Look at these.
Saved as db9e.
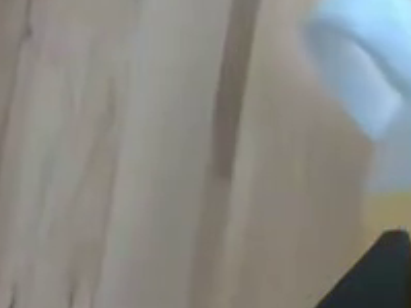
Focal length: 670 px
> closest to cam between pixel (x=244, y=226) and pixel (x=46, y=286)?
Pixel (x=244, y=226)
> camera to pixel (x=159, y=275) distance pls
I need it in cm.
35.1 cm
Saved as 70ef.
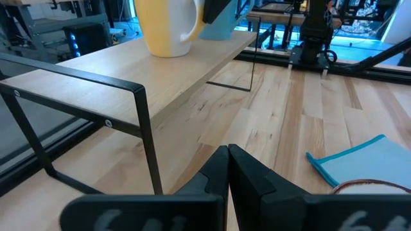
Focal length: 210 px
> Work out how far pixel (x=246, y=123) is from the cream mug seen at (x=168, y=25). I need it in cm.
24.5 cm
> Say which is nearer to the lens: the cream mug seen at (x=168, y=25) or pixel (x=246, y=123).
The cream mug seen at (x=168, y=25)
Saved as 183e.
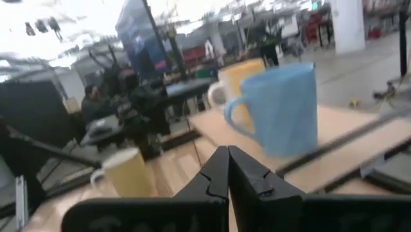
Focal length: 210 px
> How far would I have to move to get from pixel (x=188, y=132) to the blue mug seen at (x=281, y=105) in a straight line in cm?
64.8 cm
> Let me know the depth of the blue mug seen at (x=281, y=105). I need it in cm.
22.4 cm
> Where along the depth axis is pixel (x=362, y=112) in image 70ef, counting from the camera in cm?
47.5 cm
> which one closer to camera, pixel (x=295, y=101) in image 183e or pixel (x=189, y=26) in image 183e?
Pixel (x=295, y=101) in image 183e
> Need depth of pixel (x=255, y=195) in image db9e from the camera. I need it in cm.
20.6 cm
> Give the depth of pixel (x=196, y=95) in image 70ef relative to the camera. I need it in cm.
53.2 cm
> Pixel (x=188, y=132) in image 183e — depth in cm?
85.0 cm
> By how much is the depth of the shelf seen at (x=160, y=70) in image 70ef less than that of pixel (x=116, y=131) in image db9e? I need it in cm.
9.7 cm
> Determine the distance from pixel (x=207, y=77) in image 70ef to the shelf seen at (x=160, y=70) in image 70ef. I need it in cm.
5.9 cm
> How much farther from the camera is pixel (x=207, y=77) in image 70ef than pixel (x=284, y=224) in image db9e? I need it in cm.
5.9 cm
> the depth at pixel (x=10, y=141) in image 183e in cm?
60.4 cm
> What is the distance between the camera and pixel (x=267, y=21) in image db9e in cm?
21.4 cm
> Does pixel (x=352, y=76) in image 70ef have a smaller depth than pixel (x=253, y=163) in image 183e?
Nope
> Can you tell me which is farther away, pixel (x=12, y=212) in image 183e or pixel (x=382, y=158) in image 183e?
Pixel (x=12, y=212) in image 183e
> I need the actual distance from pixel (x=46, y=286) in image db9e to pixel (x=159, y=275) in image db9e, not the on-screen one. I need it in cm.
5.2 cm
